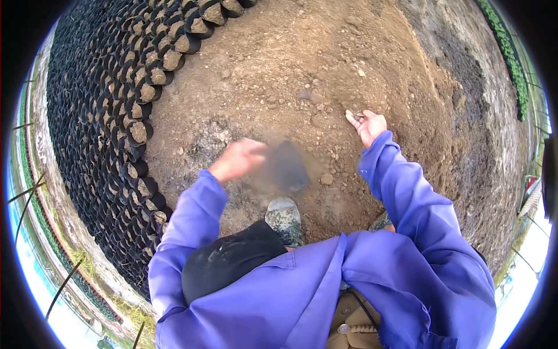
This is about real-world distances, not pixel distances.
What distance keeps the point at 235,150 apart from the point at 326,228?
391 mm

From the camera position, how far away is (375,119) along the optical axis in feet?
1.206

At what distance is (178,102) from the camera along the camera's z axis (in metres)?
0.436

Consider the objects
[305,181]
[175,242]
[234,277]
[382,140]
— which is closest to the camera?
[234,277]

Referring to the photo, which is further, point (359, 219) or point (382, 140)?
point (359, 219)

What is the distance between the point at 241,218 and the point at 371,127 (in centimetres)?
47.2

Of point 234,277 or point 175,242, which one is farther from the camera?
point 175,242

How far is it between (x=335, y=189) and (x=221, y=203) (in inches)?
13.59

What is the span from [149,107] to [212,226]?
448 mm

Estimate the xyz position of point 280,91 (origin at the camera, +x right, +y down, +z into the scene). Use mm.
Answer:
(-5, -230, 435)

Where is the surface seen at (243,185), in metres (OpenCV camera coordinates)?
(-0.114, 0.019, 0.528)

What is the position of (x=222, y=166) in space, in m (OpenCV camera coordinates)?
(-0.119, -0.026, 0.345)

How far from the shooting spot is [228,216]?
568 mm

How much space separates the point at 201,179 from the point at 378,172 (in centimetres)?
37.4

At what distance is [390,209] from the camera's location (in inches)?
13.04

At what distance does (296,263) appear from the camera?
20.5 centimetres

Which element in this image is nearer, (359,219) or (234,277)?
(234,277)

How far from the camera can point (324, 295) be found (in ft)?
0.542

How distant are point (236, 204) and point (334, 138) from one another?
356 mm

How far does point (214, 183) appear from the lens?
0.321m

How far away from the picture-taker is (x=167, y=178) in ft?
1.669

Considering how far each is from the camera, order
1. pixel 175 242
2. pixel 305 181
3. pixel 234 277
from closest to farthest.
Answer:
pixel 234 277 < pixel 175 242 < pixel 305 181

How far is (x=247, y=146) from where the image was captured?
1.250 feet
